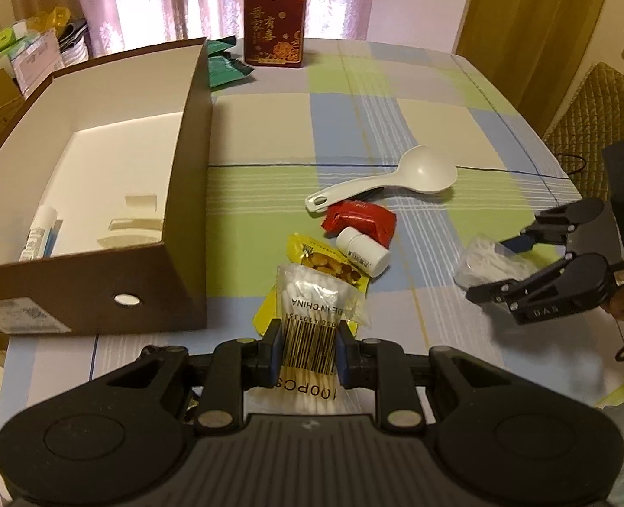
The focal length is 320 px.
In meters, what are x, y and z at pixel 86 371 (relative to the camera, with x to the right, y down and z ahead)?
(-0.190, 0.102, 0.210)

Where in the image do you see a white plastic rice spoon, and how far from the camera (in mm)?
[386, 181], 341 mm

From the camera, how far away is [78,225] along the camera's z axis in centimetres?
29.4

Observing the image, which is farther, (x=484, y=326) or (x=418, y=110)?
(x=418, y=110)

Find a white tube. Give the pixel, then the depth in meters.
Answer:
(40,232), 0.254 meters

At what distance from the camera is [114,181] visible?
0.332 metres

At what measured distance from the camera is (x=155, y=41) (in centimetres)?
117.2

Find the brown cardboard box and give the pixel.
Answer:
(187, 214)

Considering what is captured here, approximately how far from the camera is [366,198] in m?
0.348

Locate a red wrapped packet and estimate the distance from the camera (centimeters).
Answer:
[360, 221], 29.8 centimeters

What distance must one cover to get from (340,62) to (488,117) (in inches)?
11.97

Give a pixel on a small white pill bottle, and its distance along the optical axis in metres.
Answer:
(362, 250), 0.277 metres

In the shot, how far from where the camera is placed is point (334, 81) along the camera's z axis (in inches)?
19.60

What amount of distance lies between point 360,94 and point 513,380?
0.505 meters

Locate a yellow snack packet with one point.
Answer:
[318, 263]

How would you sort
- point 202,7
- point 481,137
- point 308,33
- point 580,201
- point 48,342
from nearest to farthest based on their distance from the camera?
point 48,342 < point 580,201 < point 481,137 < point 202,7 < point 308,33

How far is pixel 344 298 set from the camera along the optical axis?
0.147 m

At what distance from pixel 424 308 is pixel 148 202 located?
0.904 feet

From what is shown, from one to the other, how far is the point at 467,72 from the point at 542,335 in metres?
0.628

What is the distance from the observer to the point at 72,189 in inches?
12.63

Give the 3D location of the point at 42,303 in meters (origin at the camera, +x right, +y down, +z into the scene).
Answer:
(-0.194, 0.038, 0.170)

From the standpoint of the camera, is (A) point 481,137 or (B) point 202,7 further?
(B) point 202,7

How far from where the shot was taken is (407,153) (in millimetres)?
370
